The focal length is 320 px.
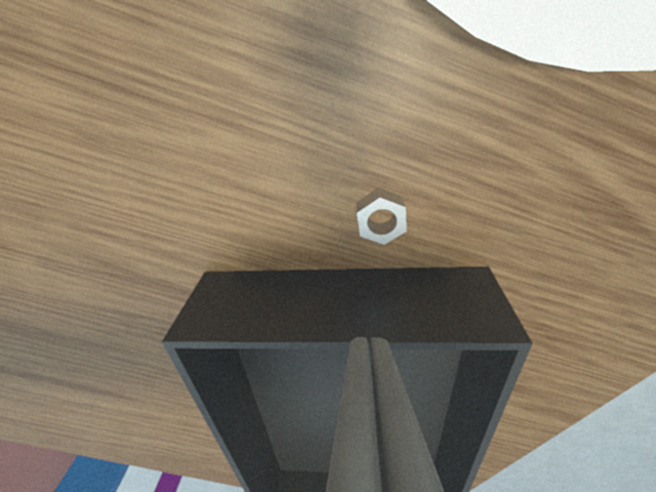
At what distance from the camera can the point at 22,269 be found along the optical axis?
0.231 m

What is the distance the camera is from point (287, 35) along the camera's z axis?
0.140 meters

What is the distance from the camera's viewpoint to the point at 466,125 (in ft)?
0.513

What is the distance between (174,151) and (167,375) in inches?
8.68

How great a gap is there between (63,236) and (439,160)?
241 millimetres

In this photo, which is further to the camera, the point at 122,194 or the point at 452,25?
the point at 122,194

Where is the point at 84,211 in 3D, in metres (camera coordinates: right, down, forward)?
(-0.152, -0.021, 0.200)

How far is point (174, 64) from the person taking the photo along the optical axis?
150mm

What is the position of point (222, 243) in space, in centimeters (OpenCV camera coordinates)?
(-6.8, -0.2, 20.6)

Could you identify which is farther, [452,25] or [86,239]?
[86,239]

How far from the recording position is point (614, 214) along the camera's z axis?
0.177m

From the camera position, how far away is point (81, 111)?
165mm

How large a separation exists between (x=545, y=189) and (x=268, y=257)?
6.53 inches

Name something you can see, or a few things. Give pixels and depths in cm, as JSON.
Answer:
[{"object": "bin", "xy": [302, 387], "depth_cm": 28.7}, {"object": "nut", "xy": [387, 227], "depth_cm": 18.3}]

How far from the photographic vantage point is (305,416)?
314 mm

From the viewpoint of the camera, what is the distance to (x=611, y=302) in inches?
8.37

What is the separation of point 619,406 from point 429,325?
72.77 inches

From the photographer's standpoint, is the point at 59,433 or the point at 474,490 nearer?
the point at 59,433
